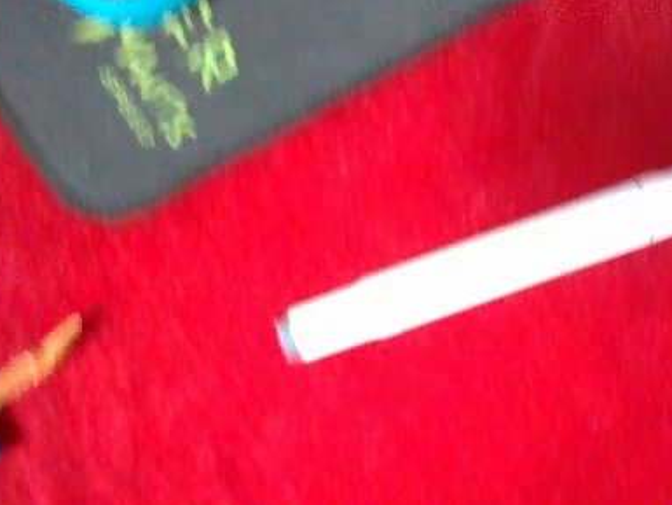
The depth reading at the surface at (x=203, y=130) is 0.319 m.
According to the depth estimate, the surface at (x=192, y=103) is 0.318 m from the camera.
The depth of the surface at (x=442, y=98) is 0.319 m.
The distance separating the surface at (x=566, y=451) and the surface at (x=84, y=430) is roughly 0.153 m.
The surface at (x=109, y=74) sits 0.316 m from the camera.
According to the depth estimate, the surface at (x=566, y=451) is 0.338 m from the camera.
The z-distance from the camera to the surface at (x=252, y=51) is 0.316 m.
